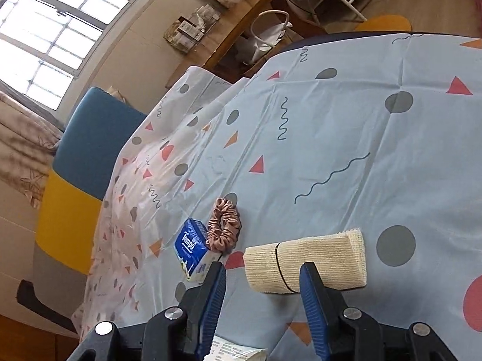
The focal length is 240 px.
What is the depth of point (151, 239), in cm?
39.1
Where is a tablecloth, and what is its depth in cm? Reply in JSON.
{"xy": [423, 165], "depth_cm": 15.7}
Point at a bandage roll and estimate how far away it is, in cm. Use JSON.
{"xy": [329, 258], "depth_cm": 15.8}
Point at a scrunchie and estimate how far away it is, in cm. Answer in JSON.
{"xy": [224, 224], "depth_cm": 28.1}
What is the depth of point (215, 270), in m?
0.11
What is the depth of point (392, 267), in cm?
15.1
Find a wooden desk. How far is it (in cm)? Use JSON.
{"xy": [229, 30], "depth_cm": 65.9}
